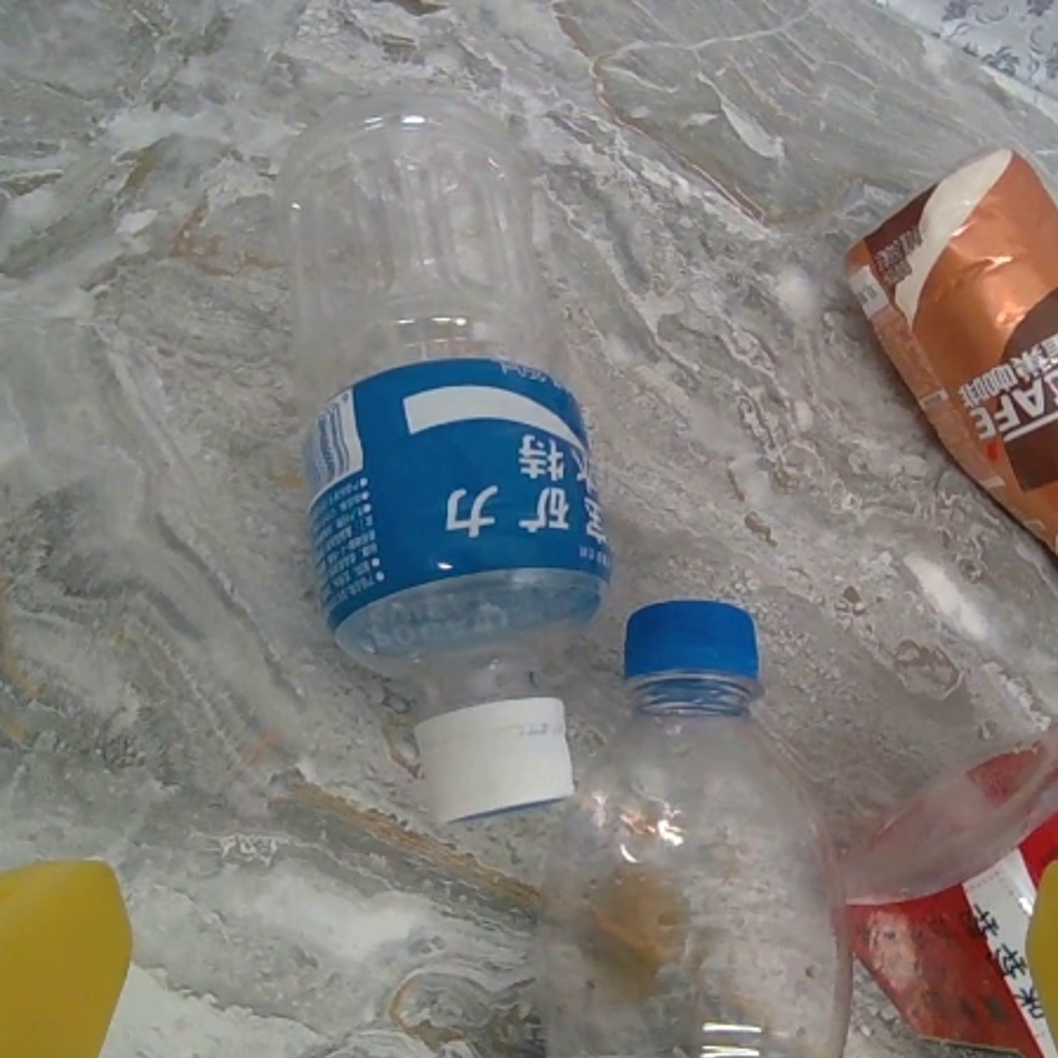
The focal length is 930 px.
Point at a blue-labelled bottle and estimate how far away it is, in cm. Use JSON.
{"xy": [460, 543], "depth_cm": 17.6}
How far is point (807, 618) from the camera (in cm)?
26.3
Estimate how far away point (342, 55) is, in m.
0.292
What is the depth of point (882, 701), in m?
0.260
